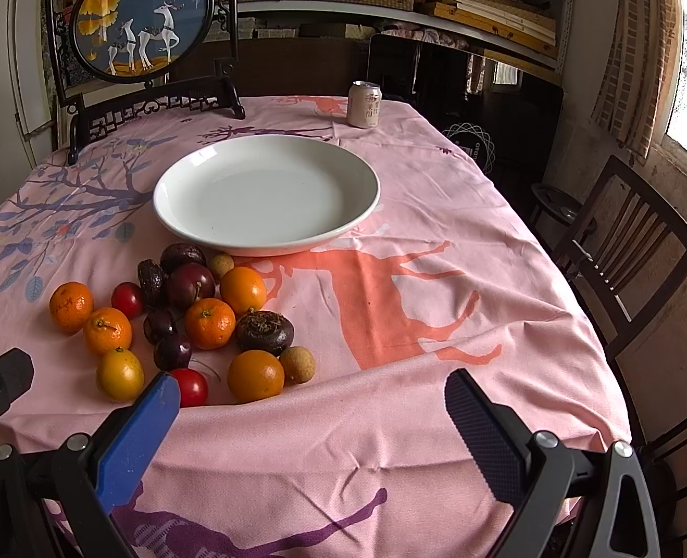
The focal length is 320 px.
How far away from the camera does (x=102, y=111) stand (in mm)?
458

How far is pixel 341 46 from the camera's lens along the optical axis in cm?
102.9

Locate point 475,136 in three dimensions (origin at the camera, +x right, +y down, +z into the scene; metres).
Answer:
(0.592, -0.623, 1.231)

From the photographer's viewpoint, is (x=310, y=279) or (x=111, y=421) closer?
(x=111, y=421)

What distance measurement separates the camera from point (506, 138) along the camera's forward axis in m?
1.24

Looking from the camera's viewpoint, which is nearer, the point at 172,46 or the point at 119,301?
the point at 119,301

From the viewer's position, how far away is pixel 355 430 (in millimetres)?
182

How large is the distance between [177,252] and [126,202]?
187mm

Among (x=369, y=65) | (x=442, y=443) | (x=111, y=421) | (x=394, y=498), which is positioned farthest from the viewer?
(x=369, y=65)

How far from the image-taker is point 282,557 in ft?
0.40

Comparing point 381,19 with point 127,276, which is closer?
point 127,276

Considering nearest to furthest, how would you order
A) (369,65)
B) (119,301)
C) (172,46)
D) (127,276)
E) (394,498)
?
(394,498) → (119,301) → (127,276) → (172,46) → (369,65)

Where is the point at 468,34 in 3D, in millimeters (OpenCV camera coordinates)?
(588, -1084, 1038)

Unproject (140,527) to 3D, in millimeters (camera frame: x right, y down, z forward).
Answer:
(-111, 144, 113)

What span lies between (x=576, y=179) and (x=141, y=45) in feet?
5.67

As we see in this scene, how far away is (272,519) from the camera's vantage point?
13.1 cm

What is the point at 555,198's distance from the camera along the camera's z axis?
1191mm

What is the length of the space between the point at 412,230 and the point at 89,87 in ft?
5.28

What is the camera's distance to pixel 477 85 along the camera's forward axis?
1103 mm

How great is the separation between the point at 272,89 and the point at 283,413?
130.1cm

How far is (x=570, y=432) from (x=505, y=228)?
0.25m

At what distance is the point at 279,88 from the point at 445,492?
53.68 inches

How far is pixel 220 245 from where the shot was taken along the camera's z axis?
9.80 inches
